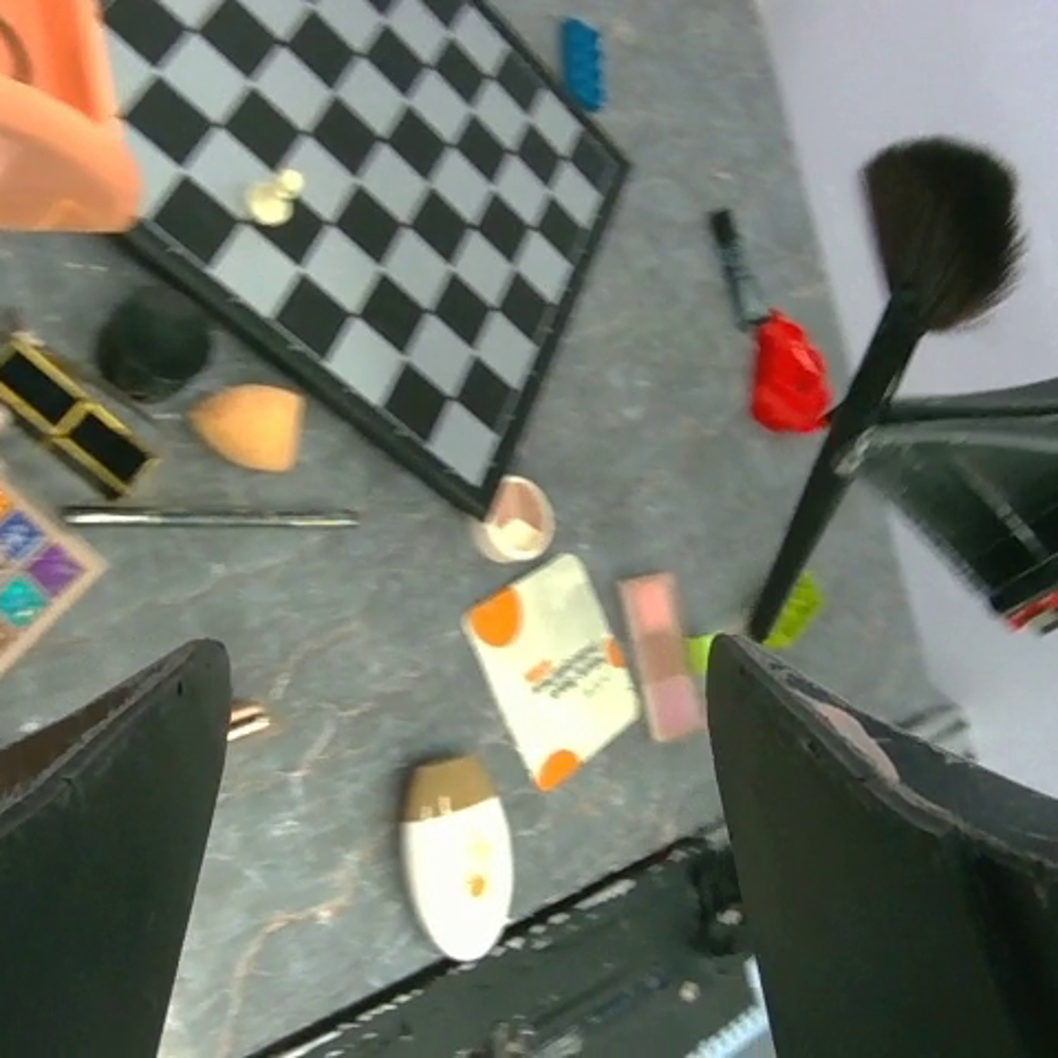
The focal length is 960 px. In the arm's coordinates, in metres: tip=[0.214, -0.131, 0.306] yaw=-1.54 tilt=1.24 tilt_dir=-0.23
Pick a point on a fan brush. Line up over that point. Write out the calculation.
Fan brush: at (937, 186)
Going straight down, the gripper lands at: (19, 742)
Error right in the picture ≈ 0.150 m
Error up in the picture ≈ 0.139 m
Picture right, in the arm's axes = (cos(yaw), sin(yaw)) = (cos(-1.54), sin(-1.54)) = (0.031, -1.000)
Picture up, in the arm's axes = (-sin(yaw), cos(yaw)) = (1.000, 0.031)
Move = error right × picture right + error up × picture up = 0.150 × (0.031, -1.000) + 0.139 × (1.000, 0.031) = (0.144, -0.146) m
Goal = tip + move = (0.214, -0.131) + (0.144, -0.146) = (0.358, -0.277) m
Length of the move = √(0.144² + (-0.146)²) = 0.205 m
Lined up before the move (within 0.02 m)? 0.205 ≥ 0.02, so no
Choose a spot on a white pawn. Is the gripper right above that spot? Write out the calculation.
White pawn: at (276, 192)
Going straight down, the gripper lands at: (19, 742)
Error right in the picture ≈ 0.075 m
Error up in the picture ≈ 0.259 m
Picture right, in the arm's axes = (cos(yaw), sin(yaw)) = (cos(-1.54), sin(-1.54)) = (0.031, -1.000)
Picture up, in the arm's axes = (-sin(yaw), cos(yaw)) = (1.000, 0.031)
Move = error right × picture right + error up × picture up = 0.075 × (0.031, -1.000) + 0.259 × (1.000, 0.031) = (0.261, -0.067) m
Goal = tip + move = (0.214, -0.131) + (0.261, -0.067) = (0.475, -0.198) m
Length of the move = √(0.261² + (-0.067)²) = 0.269 m
Lined up (within 0.02 m)? 0.269 ≥ 0.02, so no
